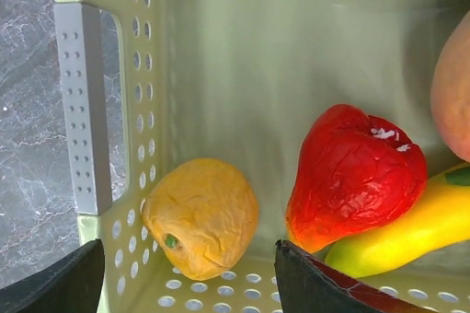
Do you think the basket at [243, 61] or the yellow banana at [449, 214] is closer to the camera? Looking at the basket at [243, 61] and the yellow banana at [449, 214], the camera sits closer to the yellow banana.
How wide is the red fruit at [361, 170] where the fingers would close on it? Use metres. Edge to edge, the red fruit at [361, 170] spans 0.05 m.
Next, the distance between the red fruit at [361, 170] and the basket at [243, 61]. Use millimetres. The Euclidean distance from the red fruit at [361, 170] to the basket at [243, 61] measures 91 mm.
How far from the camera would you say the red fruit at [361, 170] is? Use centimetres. Along the camera's viewing axis, the red fruit at [361, 170] is 15 cm out.
